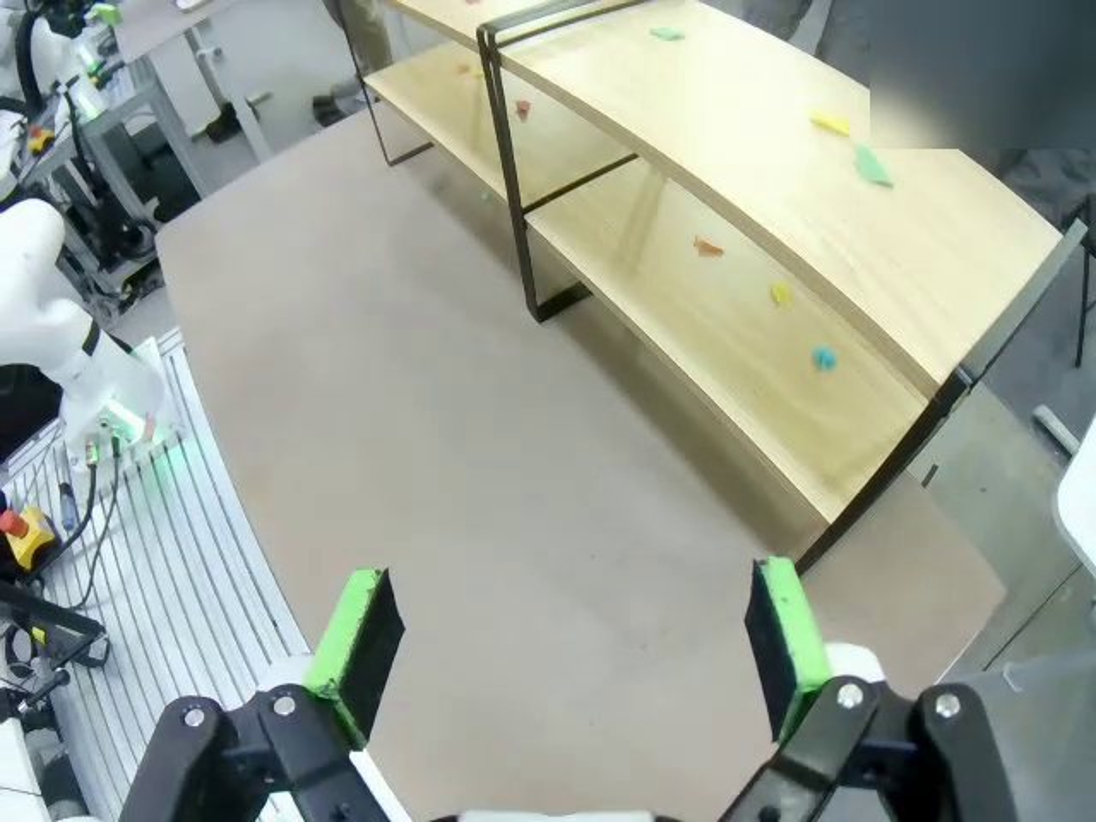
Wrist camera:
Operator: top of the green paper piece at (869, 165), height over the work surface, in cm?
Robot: 33.5 cm
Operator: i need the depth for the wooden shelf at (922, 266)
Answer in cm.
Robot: 29.1 cm
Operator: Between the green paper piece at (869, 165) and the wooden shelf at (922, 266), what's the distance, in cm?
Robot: 8.8 cm
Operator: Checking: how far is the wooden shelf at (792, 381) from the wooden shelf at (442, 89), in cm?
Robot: 57.6 cm
